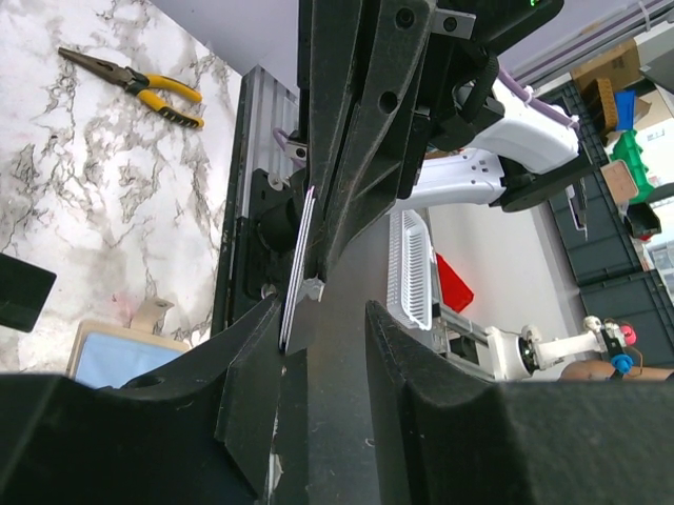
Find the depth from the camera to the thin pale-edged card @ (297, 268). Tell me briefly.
Looks like 17.6 cm.
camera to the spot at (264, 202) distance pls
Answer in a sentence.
It's about 58.0 cm away.
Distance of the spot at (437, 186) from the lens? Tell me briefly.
49.4 cm.
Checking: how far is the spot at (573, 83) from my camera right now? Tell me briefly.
Somewhere near 247.9 cm.
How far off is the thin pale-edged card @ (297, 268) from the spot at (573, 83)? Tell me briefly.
About 291.5 cm.
